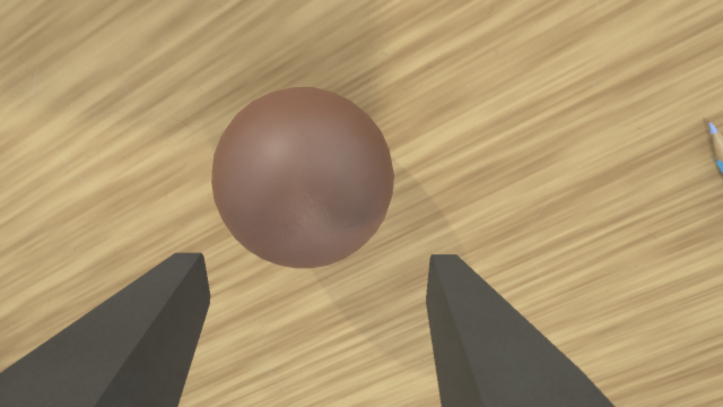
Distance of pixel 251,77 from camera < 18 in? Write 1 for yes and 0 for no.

1

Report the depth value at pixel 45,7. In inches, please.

7.1 in

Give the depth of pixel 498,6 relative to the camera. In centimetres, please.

18.2 cm

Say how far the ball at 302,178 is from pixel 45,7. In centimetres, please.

12.4 cm

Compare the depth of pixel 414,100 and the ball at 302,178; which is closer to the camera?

The ball at 302,178

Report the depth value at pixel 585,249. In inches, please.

9.4 in

